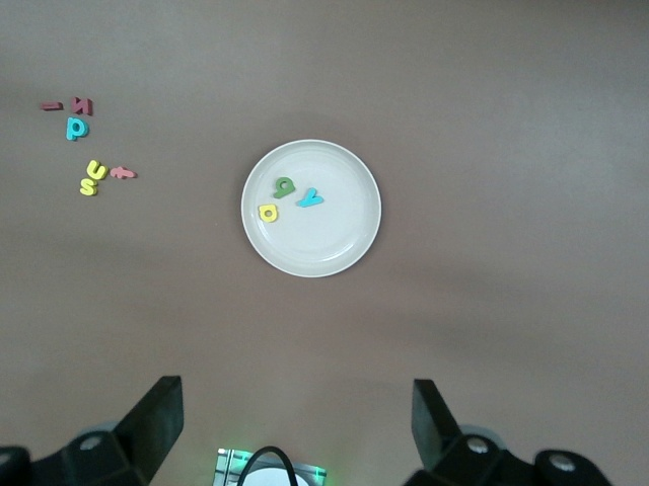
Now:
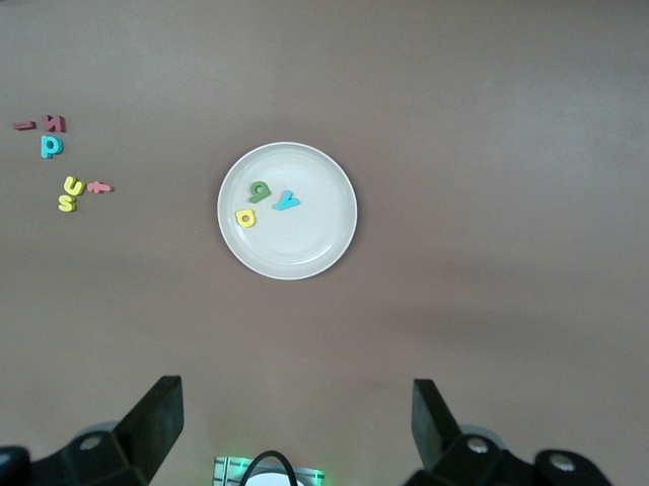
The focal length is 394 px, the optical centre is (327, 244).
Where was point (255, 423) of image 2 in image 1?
[261, 418]
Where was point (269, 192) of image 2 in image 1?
[293, 189]
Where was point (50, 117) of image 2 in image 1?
[78, 100]
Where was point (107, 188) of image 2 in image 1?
[131, 175]
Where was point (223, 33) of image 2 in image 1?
[259, 27]
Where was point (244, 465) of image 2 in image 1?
[246, 458]
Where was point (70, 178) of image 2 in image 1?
[94, 162]
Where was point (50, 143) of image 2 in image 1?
[76, 125]
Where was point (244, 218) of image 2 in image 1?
[267, 213]
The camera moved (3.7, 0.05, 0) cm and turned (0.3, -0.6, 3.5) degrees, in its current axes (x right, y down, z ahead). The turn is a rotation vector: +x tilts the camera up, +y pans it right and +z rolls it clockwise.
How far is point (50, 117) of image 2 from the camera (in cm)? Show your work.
In image 1: (78, 100)
Lens distortion: small
Without the rotation = (78, 100) rotated by (-0.3, 0.6, -3.5) degrees = (76, 118)
Shift in x = 76 - 50 = 26 px
Pixels from centre = 76 - 327 = -251 px
Depth = (focal length * move right - pixels from centre * move ahead) / shift = (394 * 3.7 - (-251) * 0) / 26 = (1457.8 - 0) / 26 = 1457.8 / 26 = 56.1 cm
